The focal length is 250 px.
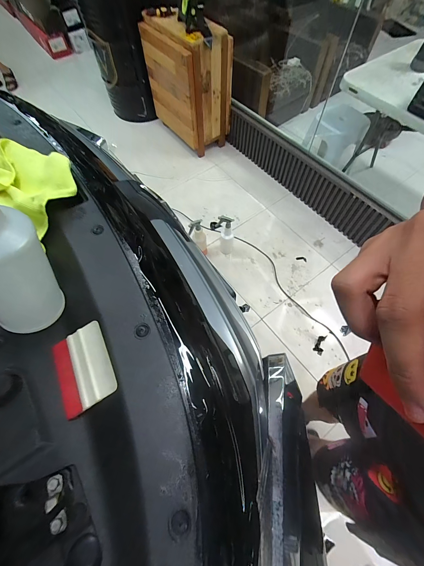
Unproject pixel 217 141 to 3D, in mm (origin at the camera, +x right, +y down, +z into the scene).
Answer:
(50, -1190, 2104)

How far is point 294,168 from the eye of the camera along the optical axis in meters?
1.733

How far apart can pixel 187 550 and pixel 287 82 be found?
2.775 meters

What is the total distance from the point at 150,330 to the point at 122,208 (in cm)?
25.3

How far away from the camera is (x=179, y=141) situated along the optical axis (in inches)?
84.89

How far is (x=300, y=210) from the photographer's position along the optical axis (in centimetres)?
182.4

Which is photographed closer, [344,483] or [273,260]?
[344,483]

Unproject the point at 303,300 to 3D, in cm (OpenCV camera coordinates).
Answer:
(55.2, 10.7, 149.5)

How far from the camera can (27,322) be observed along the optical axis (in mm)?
331

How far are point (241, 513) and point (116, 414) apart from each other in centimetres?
16.9

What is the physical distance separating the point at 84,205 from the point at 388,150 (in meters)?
2.513

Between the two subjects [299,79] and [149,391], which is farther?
[299,79]

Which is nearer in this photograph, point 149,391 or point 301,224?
point 149,391

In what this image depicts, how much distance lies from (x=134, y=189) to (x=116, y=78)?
2.219 m

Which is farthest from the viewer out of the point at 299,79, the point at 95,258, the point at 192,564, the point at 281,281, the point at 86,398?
the point at 299,79

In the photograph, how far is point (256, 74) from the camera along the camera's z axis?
1.833 m

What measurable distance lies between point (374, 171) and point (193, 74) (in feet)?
5.279

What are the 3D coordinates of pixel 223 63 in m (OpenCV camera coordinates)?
(0.072, -1.391, 1.584)

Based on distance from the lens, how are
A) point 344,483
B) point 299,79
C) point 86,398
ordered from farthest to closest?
point 299,79 → point 344,483 → point 86,398

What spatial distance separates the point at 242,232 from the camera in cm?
171.4

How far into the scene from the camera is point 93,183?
484 mm

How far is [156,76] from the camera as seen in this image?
188.2 centimetres

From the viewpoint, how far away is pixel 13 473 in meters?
0.265
